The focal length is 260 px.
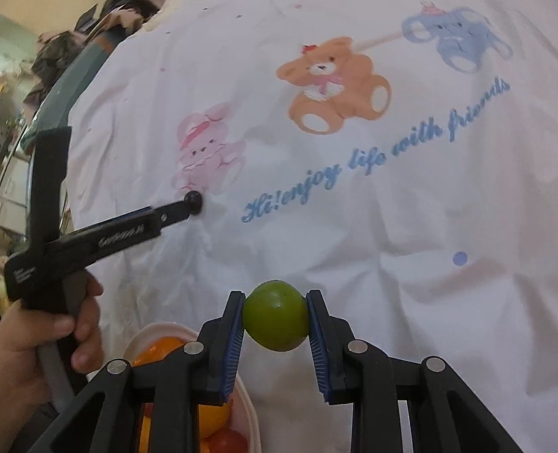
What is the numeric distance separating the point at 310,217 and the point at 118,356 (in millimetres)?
291

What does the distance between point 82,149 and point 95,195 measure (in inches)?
5.31

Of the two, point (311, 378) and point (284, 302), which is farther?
point (311, 378)

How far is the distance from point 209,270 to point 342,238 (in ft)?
0.43

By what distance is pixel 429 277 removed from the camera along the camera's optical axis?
149 millimetres

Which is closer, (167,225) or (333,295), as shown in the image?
(333,295)

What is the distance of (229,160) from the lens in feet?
0.89

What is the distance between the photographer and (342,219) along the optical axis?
0.627 feet

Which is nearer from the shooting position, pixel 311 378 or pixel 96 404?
pixel 96 404

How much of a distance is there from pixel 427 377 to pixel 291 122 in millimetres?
235

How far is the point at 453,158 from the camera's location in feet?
0.52

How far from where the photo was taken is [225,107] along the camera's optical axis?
0.994 feet

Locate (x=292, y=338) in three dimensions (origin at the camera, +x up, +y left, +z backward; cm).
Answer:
(-5.0, -0.6, -10.8)

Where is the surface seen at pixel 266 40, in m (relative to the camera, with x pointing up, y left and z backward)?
(0.263, 0.017, -0.302)

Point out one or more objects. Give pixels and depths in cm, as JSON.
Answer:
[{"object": "small red fruit", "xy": [227, 444], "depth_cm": 15.0}, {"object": "green fruit", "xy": [275, 320], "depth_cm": 10.6}, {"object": "white bowl", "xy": [252, 437], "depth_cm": 15.3}]

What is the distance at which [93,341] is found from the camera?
148 millimetres

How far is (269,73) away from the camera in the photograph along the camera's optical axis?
27.8 centimetres

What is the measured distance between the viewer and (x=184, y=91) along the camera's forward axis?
365 millimetres
